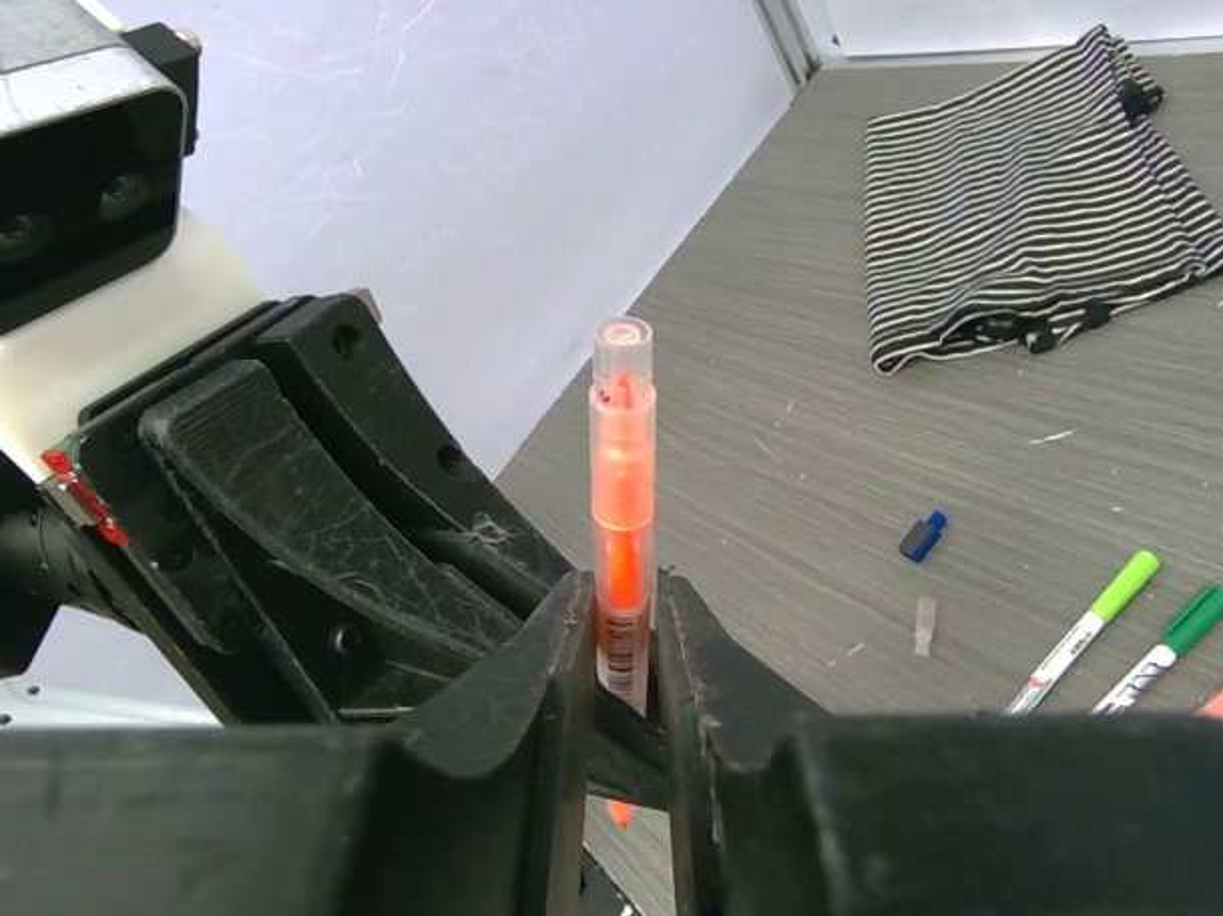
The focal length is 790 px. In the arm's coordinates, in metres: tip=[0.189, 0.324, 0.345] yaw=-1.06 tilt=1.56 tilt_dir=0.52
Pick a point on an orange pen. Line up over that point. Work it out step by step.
Orange pen: at (623, 392)
Where the gripper would land: (991, 911)
Gap right in the image ≈ 0.026 m (measured parallel to the ground, though from here the point appears left of the landing spot)
Gap up in the image ≈ 0.000 m
Image right, in the arm's axes = (cos(yaw), sin(yaw)) = (cos(-1.06), sin(-1.06)) = (0.489, -0.872)
Image up, in the arm's axes = (-sin(yaw), cos(yaw)) = (0.872, 0.489)
Move = gap right × image right + gap up × image up = 0.026 × (0.489, -0.872) + 0.000 × (0.872, 0.489) = (0.013, -0.023) m
New position = tip + move = (0.189, 0.324) + (0.013, -0.023) = (0.202, 0.301) m
Length of the move = √(0.013² + (-0.023)²) = 0.026 m
Lined up to begin with (within 0.02 m)? 0.026 ≥ 0.02, so no
